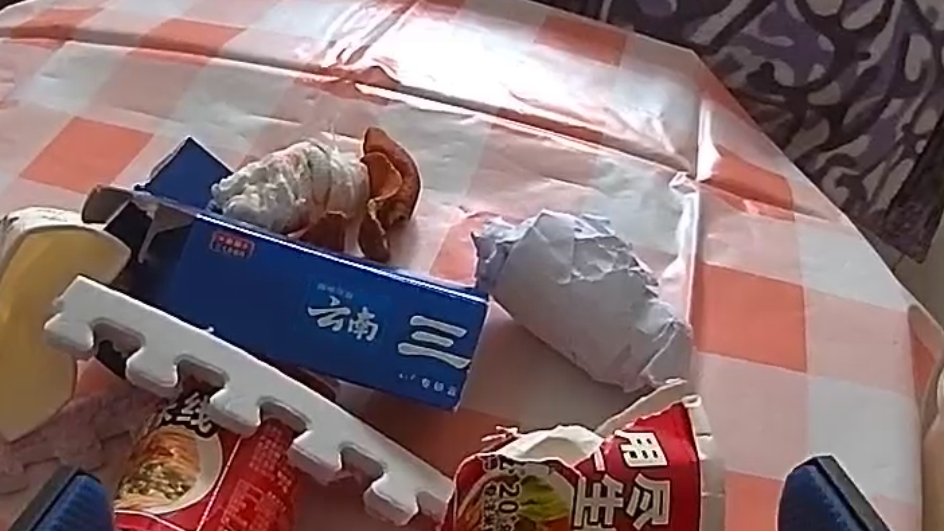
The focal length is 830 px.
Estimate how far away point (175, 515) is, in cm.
21.2
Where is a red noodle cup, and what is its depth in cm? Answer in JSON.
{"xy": [564, 522], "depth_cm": 22.5}
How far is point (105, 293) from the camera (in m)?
0.24
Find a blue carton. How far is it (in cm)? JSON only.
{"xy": [316, 309], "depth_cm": 26.6}
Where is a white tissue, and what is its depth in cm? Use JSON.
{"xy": [564, 273], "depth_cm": 29.4}
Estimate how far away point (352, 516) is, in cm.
26.7
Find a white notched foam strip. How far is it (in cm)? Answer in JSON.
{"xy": [331, 444], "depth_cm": 24.5}
